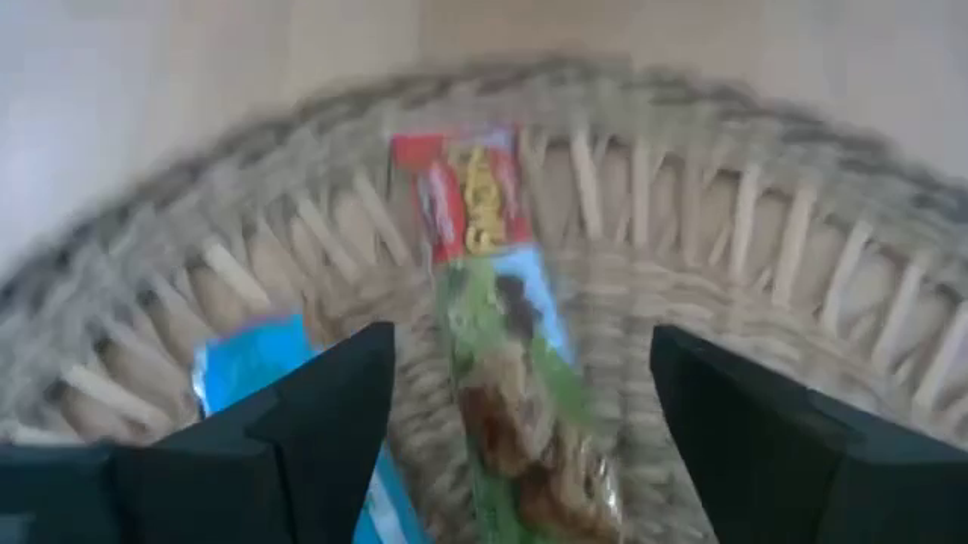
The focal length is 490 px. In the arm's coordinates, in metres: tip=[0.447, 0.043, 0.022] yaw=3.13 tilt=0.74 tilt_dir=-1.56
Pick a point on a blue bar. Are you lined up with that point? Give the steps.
Blue bar: pixel (250, 370)
Where the gripper would land if it went straight down: (527, 357)
Gap right in the picture: about -0.063 m
Gap up in the picture: about -0.005 m
Picture right, in the arm's axes = (cos(yaw), sin(yaw)) = (cos(3.13), sin(3.13)) = (-1.000, 0.012)
Picture up, in the arm's axes = (-sin(yaw), cos(yaw)) = (-0.012, -1.000)
Move = gap right * picture right + gap up * picture up = -0.063 * (-1.000, 0.012) + (-0.005) * (-0.012, -1.000) = (0.063, 0.004) m
Goal = tip + move = (0.447, 0.043) + (0.063, 0.004) = (0.510, 0.047) m
Distance to move = sqrt(0.063^2 + 0.004^2) = 0.063 m
Lined up (within 0.02 m)? 0.063 >= 0.02, so no
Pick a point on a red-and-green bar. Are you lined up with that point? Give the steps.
Red-and-green bar: pixel (492, 287)
Where the gripper would land if it went straight down: (527, 357)
Gap right in the picture: about -0.008 m
Gap up in the picture: about 0.018 m
Picture right, in the arm's axes = (cos(yaw), sin(yaw)) = (cos(3.13), sin(3.13)) = (-1.000, 0.012)
Picture up, in the arm's axes = (-sin(yaw), cos(yaw)) = (-0.012, -1.000)
Move = gap right * picture right + gap up * picture up = -0.008 * (-1.000, 0.012) + 0.018 * (-0.012, -1.000) = (0.008, -0.018) m
Goal = tip + move = (0.447, 0.043) + (0.008, -0.018) = (0.455, 0.025) m
Distance to move = sqrt(0.008^2 + (-0.018)^2) = 0.01970 m
Lined up (within 0.02 m)? 0.01970 < 0.02, so yes
